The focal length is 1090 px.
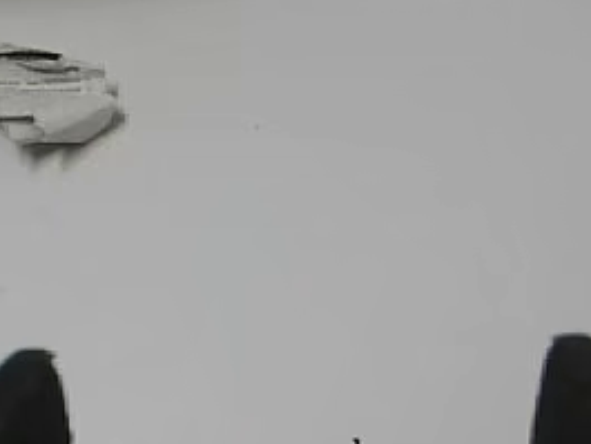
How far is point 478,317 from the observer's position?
1.265 ft

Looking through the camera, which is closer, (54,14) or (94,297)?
(94,297)

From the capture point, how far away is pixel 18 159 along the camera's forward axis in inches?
17.20

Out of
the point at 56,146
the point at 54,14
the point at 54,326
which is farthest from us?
the point at 54,14

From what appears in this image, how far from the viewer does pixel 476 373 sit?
37.2 cm

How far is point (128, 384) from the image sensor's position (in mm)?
374

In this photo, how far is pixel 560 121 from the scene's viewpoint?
44.0cm

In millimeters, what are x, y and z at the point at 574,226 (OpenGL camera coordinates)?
(104, -2, -408)

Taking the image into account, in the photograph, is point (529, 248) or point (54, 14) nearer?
point (529, 248)

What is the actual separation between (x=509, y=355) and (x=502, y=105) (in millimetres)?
117

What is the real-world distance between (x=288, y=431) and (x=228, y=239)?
3.20 inches

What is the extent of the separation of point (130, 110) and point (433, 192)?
0.130 meters

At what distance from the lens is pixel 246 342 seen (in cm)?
38.3

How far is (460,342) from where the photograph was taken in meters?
0.380

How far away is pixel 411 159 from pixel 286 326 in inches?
3.55

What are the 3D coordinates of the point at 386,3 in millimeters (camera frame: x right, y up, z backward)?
(41, 97, -484)

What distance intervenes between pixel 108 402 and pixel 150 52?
167 millimetres

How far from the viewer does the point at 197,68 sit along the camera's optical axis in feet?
1.523

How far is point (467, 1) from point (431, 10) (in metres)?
0.017

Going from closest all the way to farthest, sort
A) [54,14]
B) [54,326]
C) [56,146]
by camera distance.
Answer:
[54,326]
[56,146]
[54,14]

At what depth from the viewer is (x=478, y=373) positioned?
0.372m

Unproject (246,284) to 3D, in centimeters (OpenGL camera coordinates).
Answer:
(-1.8, -2.3, -39.7)

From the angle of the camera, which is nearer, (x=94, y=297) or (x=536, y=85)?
(x=94, y=297)
